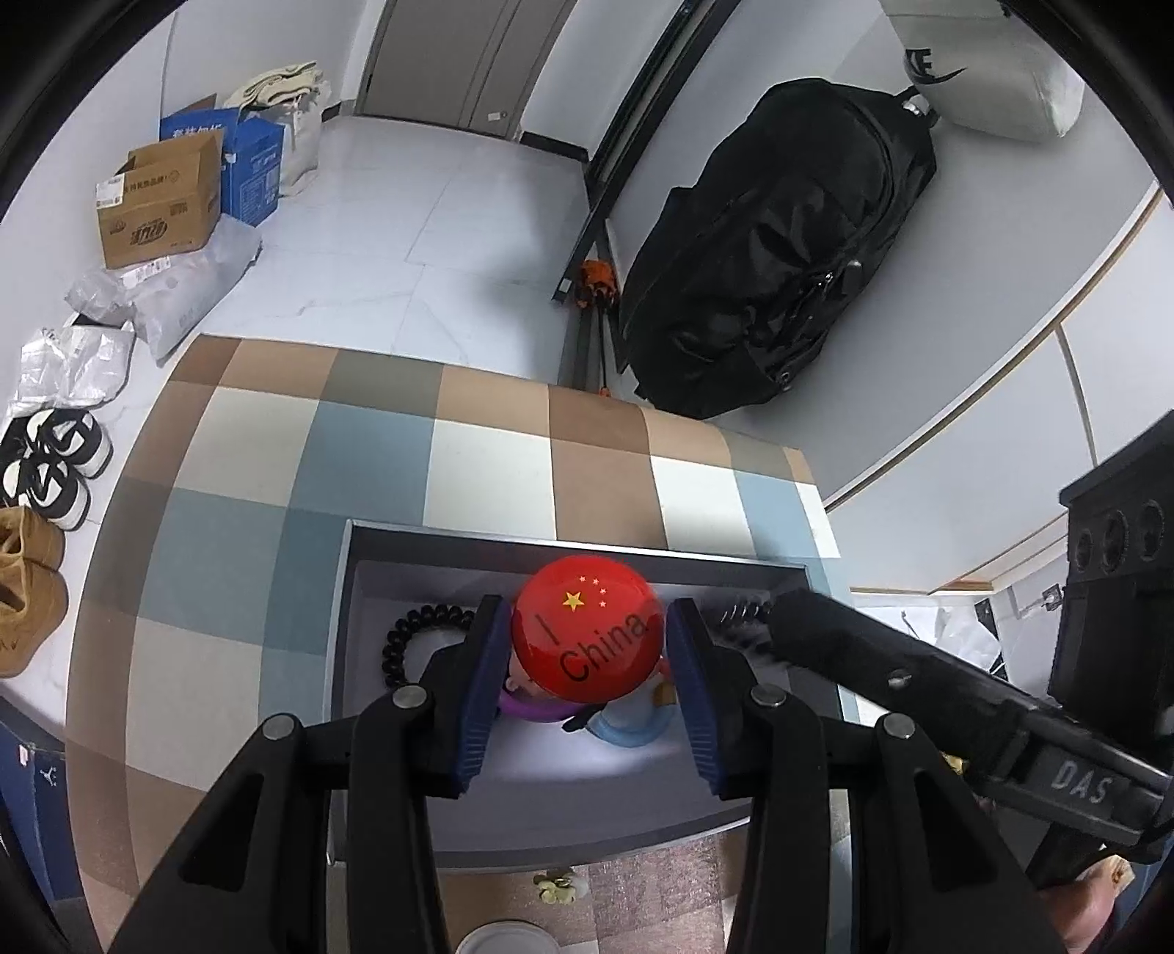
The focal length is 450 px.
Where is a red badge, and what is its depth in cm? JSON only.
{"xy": [588, 621], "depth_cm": 11.6}
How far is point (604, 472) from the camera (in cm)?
24.9
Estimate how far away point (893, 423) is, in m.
0.352
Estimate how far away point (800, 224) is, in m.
0.307
